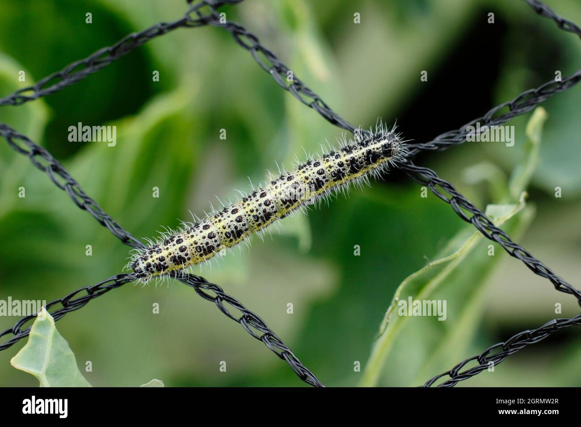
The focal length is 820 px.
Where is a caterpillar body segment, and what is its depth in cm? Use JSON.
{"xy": [269, 206], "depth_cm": 10.7}
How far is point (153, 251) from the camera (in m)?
0.108
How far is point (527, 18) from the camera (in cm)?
13.3
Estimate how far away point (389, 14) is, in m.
0.135
